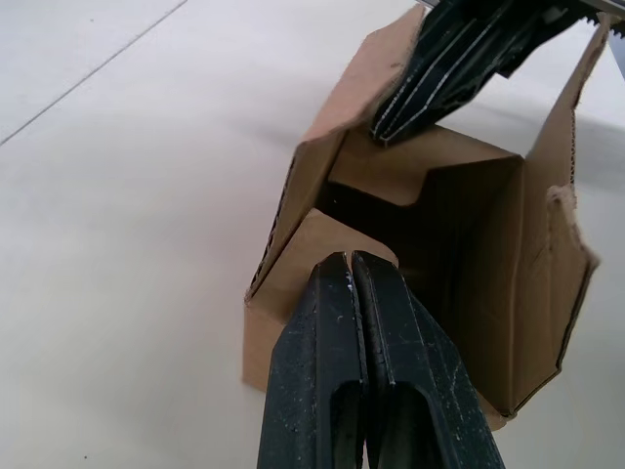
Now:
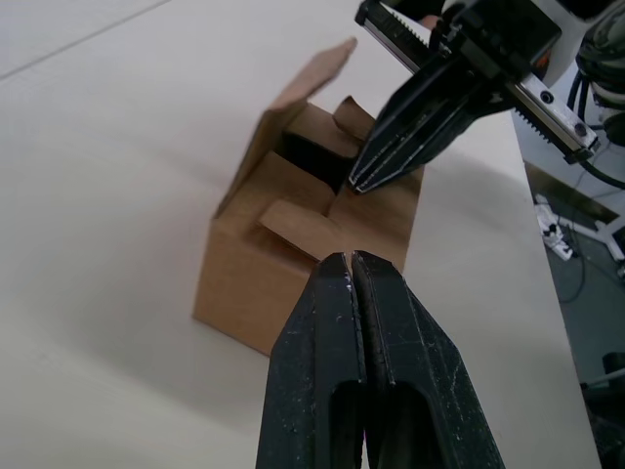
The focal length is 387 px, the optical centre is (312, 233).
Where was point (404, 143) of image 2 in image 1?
moved
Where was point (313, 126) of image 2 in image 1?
moved
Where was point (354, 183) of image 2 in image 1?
moved
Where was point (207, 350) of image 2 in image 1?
hidden
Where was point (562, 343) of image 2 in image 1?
out of view
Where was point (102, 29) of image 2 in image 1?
[127, 40]
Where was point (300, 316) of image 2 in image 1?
on the gripper
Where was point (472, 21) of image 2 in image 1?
out of view
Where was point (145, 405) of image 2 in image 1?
out of view
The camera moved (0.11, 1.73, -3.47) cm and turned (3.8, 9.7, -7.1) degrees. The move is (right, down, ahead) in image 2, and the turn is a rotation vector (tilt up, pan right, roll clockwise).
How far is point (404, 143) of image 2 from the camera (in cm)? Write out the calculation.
In image 1: it moved, so can't triangulate
Depth ~ 14.2 cm
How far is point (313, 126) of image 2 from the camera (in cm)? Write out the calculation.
In image 1: it moved, so can't triangulate
Depth ~ 15.5 cm
